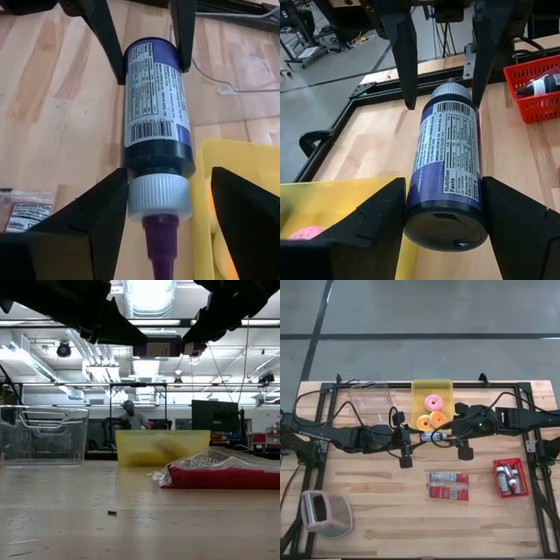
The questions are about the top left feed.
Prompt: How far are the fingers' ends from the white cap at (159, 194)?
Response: 17 mm

